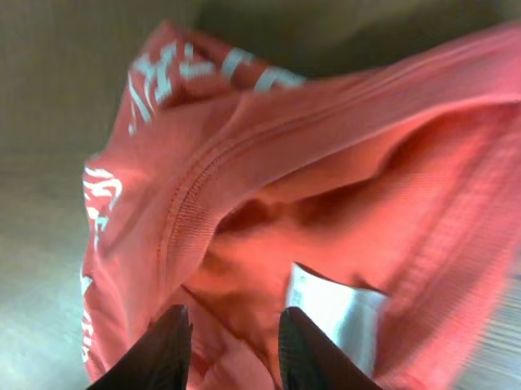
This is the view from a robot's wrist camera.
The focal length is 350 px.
Query: Please report the left/right offset of the small white tag at [341, 307] from the gripper. Round it.
Result: Right: 4cm.
Query: How far does the arm still need to advance before the fingertips are even with the small white tag at [341, 307]? Round it.
Result: 3cm.
